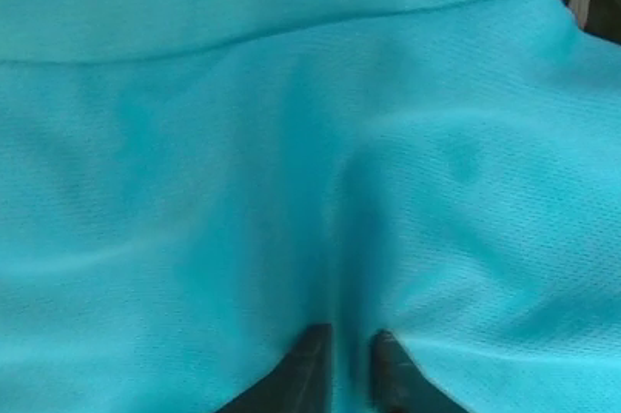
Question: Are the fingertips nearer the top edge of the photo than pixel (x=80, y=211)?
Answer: Nope

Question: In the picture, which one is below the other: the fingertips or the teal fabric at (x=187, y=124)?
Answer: The fingertips

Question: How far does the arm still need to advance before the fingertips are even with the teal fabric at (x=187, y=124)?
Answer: Approximately 0.026 m

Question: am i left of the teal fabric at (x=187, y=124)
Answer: Nope

